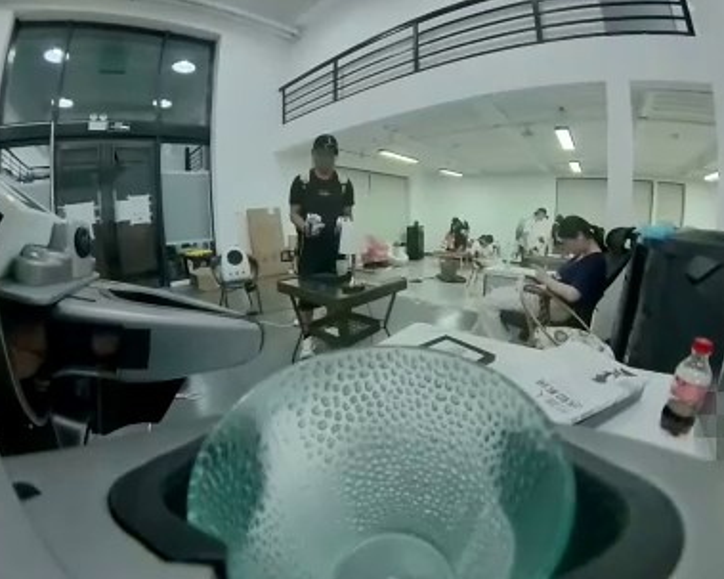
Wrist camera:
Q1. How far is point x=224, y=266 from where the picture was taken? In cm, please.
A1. approximately 298 cm

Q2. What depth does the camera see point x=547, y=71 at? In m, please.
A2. approximately 1.97 m

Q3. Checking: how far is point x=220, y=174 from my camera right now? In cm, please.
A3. approximately 460 cm

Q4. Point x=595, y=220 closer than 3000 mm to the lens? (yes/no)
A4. no

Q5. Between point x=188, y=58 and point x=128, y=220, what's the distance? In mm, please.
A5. approximately 3052 mm

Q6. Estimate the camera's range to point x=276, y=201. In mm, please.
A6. approximately 5422 mm

